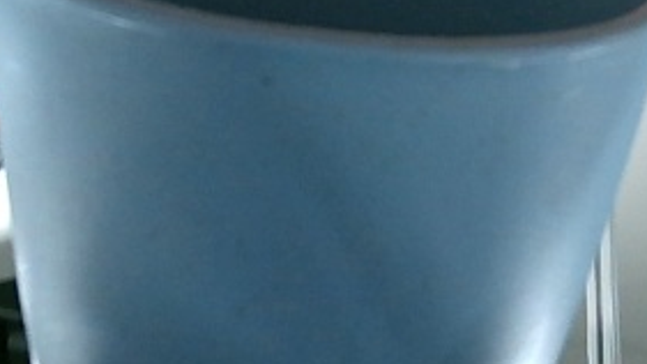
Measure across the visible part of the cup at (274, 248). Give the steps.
Physical size ≈ 6.2 cm
Endpoints: (17, 248), (595, 248)
Size in the image = 595 - 17 = 578 px
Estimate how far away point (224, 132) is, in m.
0.08
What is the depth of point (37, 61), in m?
0.08
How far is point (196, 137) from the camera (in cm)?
7.7
